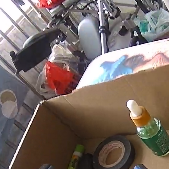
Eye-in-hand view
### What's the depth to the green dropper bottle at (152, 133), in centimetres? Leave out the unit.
26.6

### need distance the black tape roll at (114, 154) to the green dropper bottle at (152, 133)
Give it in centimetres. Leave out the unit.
9.0

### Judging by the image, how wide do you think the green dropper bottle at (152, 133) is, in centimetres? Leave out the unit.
3.3

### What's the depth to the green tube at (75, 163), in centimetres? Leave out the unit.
37.4

